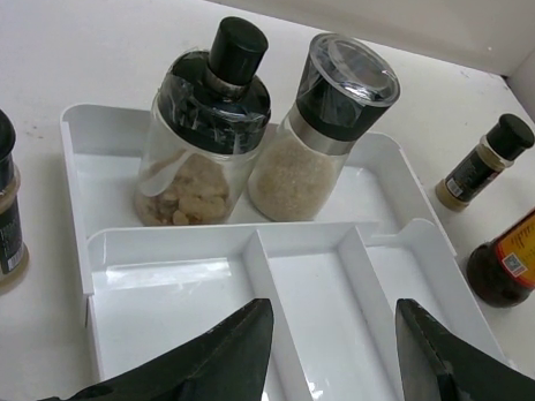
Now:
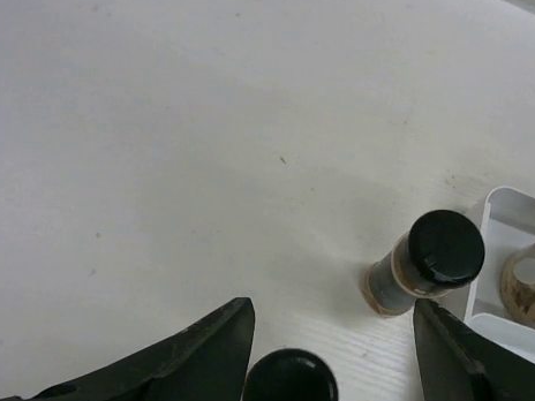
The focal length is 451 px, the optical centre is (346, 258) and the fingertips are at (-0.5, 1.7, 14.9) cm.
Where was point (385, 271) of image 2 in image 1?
out of view
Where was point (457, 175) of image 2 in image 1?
[40, 125]
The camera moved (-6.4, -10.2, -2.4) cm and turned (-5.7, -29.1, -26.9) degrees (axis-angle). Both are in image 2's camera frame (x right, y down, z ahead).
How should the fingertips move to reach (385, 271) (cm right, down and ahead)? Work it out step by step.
Same point in image 1: out of view, so can't triangulate
Estimated depth ≈ 26.7 cm
Right of the camera = (x − centre x) × depth / focal length = (385 − 346) × 26.7 / 451 = 2.3 cm
Down from the camera = (y − centre y) × depth / focal length = (271 − 258) × 26.7 / 451 = 0.8 cm
Offset = (right, down, depth) − fingertips = (2.3, 0.8, 26.7) − (-0.5, 1.7, 14.9) = (2.8, -0.9, 11.8) cm
Is that point where the fingertips would close? no
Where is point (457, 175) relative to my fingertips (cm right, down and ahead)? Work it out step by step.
Same point in image 1: (40, 125)
Lens distortion: small
Corrected for the turn = (40, 125) rotated by (5.7, 29.1, 26.9) degrees = (381, 35)
Disparity in y = 35 − 175 = -140 px
Pixels from centre = 35 − 258 = -223 px
Depth = (focal length × move down − pixels from centre × move ahead) / disparity = (451 × (-10.2) − (-223) × (-2.4)) / (-140) = (-4600.2 − 535.2) / (-140) = -5135.4 / (-140) = 36.7 cm
Right of the camera = (x − centre x) × depth / focal length = (457 − 346) × 36.7 / 451 = 9.0 cm
Down from the camera = (y − centre y) × depth / focal length = (175 − 258) × 36.7 / 451 = -6.8 cm
Offset = (right, down, depth) − fingertips = (9.0, -6.8, 36.7) − (-0.5, 1.7, 14.9) = (9.5, -8.5, 21.8) cm
Is that point where the fingertips would close? no
